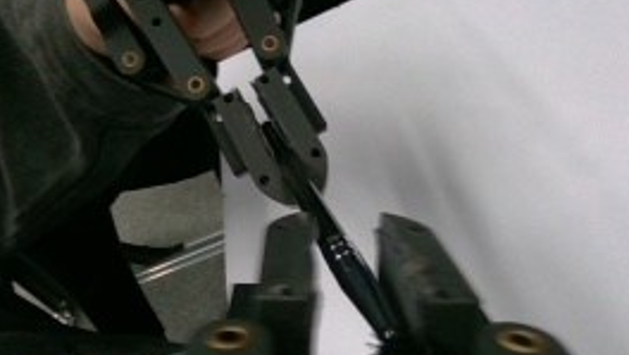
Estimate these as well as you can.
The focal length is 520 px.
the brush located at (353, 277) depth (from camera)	5 in.
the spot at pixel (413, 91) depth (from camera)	14 in.
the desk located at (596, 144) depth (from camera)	10 in.
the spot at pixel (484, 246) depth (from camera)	9 in.
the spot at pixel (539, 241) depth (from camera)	9 in.
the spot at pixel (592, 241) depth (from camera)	9 in.
